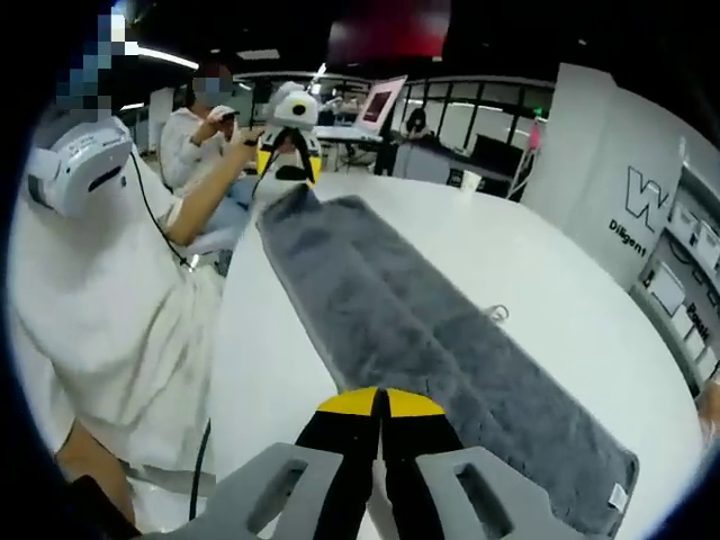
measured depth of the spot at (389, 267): 13.0 inches
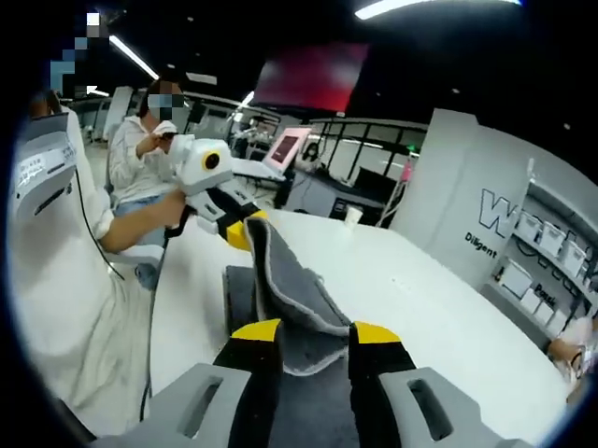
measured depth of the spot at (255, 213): 9.8 inches
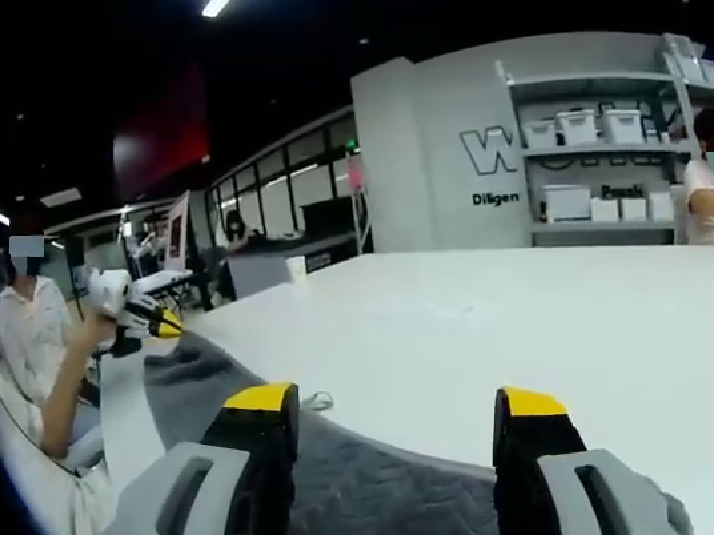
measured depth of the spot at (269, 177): 196.6 inches
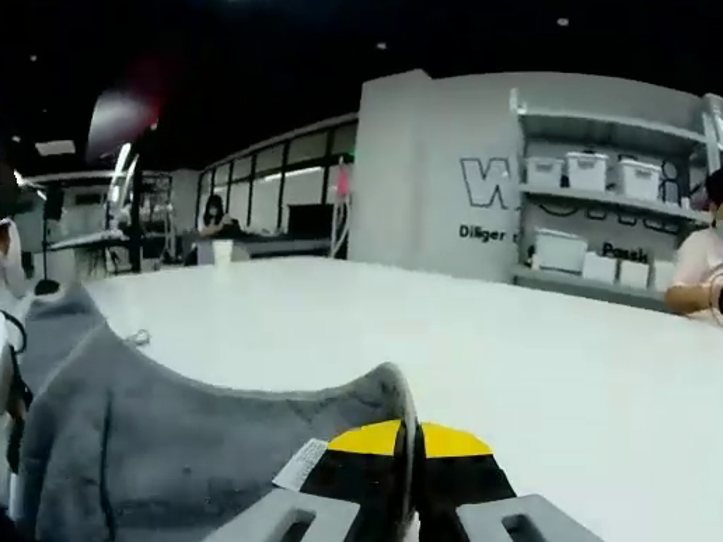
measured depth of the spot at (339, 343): 13.6 inches
